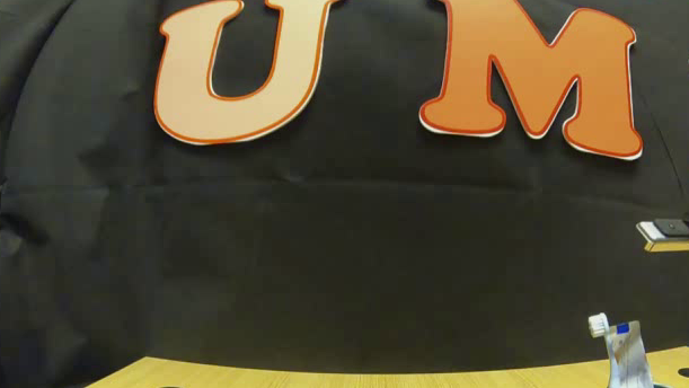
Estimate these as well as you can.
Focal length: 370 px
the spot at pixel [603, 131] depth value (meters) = 0.457
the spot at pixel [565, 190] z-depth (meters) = 0.470
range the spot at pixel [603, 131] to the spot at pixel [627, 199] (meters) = 0.135
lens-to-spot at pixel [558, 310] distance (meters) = 0.472
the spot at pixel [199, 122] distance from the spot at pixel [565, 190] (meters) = 0.576
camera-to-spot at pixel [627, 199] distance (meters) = 0.455
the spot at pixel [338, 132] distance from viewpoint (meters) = 0.506
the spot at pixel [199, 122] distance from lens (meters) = 0.528
